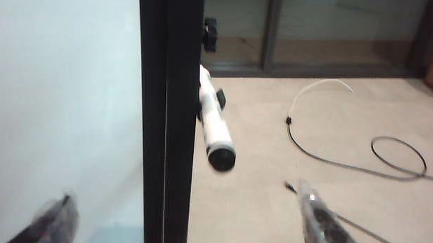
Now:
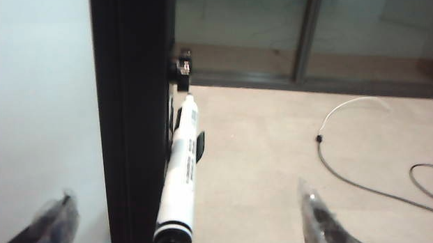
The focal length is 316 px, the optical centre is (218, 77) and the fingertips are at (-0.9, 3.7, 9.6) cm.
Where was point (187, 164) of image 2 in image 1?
[217, 108]
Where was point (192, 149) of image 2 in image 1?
[217, 99]
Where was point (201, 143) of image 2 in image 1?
[222, 97]
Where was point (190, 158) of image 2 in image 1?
[218, 105]
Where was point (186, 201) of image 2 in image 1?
[224, 131]
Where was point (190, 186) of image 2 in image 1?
[223, 122]
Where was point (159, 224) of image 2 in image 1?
[209, 147]
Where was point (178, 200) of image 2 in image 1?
[219, 130]
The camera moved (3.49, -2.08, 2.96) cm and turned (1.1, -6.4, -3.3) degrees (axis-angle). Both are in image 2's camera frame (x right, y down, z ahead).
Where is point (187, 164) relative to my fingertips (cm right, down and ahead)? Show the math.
In image 1: (217, 108)
Lens distortion: small
With the camera's turn undone = (217, 108) rotated by (-1.1, 6.4, 3.3) degrees = (250, 115)
Shift in x = 250 - 187 = 63 px
Pixels from centre = 250 - 218 = 32 px
Depth = (focal length * move right - pixels from centre * move ahead) / shift = (316 * 3.49 - 32 * 2.96) / 63 = (1102.84 - 94.72) / 63 = 1008.12 / 63 = 16.0 cm
Right of the camera = (x - centre x) * depth / focal length = (187 - 218) * 16.0 / 316 = -1.6 cm
Down from the camera = (y - centre y) * depth / focal length = (164 - 77) * 16.0 / 316 = 4.4 cm
Offset = (right, down, depth) - fingertips = (-1.6, 4.4, 16.0) - (-0.9, 3.7, 9.6) = (-0.7, 0.7, 6.4) cm
If I closed now, would that point be between the fingertips? no
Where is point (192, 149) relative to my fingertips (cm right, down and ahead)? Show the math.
In image 1: (217, 99)
Lens distortion: small
With the camera's turn undone = (217, 99) rotated by (-1.1, 6.4, 3.3) degrees = (251, 106)
Shift in x = 251 - 192 = 59 px
Pixels from centre = 251 - 218 = 33 px
Depth = (focal length * move right - pixels from centre * move ahead) / shift = (316 * 3.49 - 33 * 2.96) / 59 = (1102.84 - 97.68) / 59 = 1005.16 / 59 = 17.0 cm
Right of the camera = (x - centre x) * depth / focal length = (192 - 218) * 17.0 / 316 = -1.4 cm
Down from the camera = (y - centre y) * depth / focal length = (149 - 77) * 17.0 / 316 = 3.9 cm
Offset = (right, down, depth) - fingertips = (-1.4, 3.9, 17.0) - (-0.9, 3.7, 9.6) = (-0.5, 0.2, 7.4) cm
If I closed now, would that point be between the fingertips? no
